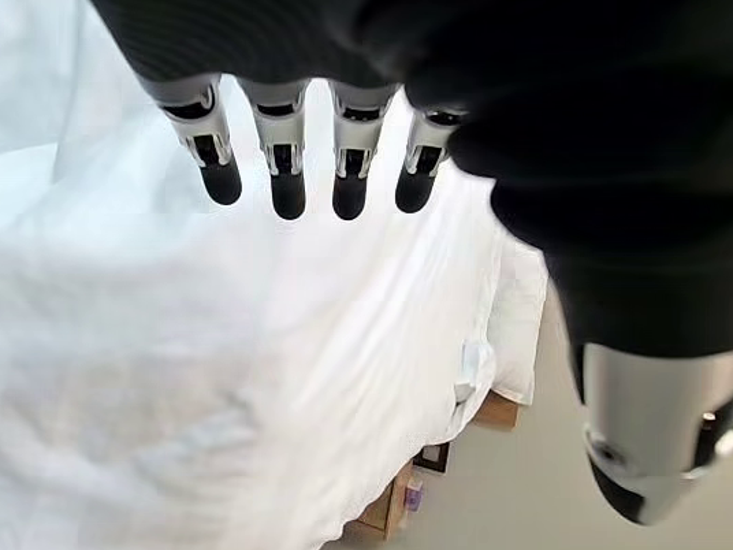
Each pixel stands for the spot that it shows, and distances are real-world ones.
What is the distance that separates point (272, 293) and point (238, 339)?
35 mm

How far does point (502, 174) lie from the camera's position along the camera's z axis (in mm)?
68

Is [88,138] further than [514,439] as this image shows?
No

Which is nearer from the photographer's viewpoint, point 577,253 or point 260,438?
point 577,253

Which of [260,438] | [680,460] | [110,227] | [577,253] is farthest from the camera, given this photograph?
[260,438]

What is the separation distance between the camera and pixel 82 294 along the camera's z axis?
9.09 inches

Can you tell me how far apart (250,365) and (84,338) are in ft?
0.311

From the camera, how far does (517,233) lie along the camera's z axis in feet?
0.259

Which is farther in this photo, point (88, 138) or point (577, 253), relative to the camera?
point (88, 138)

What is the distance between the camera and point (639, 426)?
8.9 cm

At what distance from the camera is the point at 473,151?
0.228 feet

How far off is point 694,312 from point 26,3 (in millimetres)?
362

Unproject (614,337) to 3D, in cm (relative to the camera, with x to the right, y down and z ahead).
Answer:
(4.4, 1.1, 7.7)

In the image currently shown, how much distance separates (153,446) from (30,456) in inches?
2.71

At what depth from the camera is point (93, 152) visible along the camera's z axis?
9.27 inches

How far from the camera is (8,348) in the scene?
0.751 ft

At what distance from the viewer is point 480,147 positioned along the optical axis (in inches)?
2.62

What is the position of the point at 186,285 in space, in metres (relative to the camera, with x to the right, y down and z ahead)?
(-0.103, 0.006, 0.239)

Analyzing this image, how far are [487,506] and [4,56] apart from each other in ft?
6.593

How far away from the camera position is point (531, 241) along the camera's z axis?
0.077 metres

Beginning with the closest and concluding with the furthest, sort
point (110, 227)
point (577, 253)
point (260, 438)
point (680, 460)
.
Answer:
point (577, 253)
point (680, 460)
point (110, 227)
point (260, 438)

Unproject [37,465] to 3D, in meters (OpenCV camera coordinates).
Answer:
(-0.198, 0.115, 0.241)

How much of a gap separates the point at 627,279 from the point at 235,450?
0.880 feet
